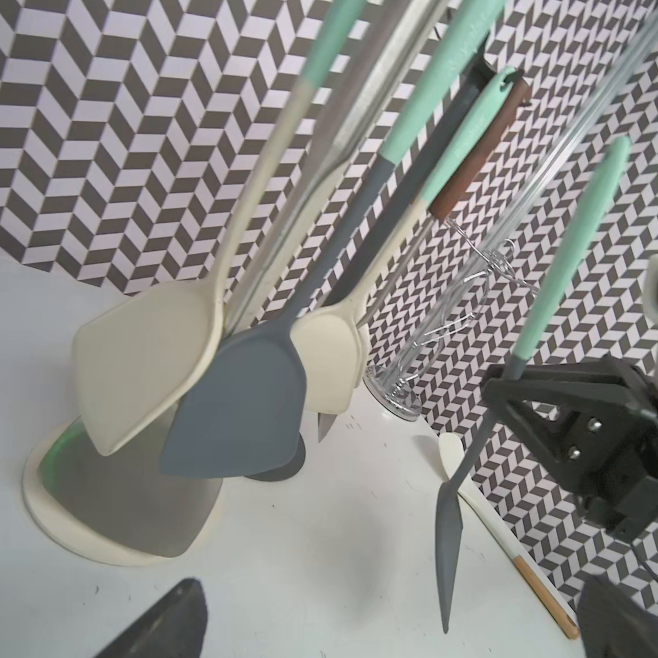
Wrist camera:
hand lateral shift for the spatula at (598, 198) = right by 10.8 cm
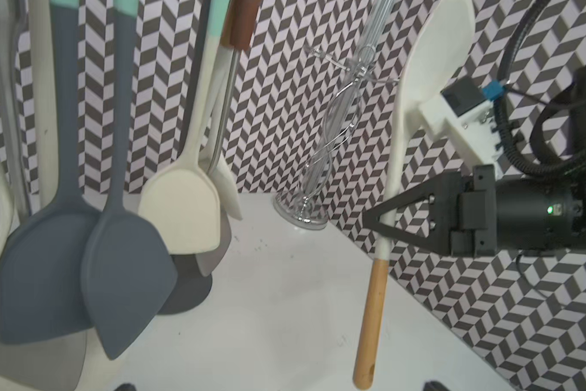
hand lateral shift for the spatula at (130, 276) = left by 11.6 cm
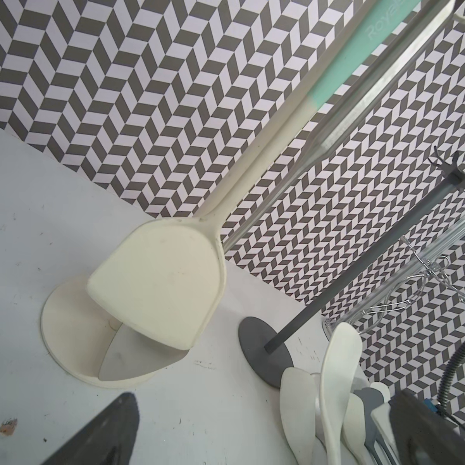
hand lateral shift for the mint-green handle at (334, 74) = right by 5.1 cm
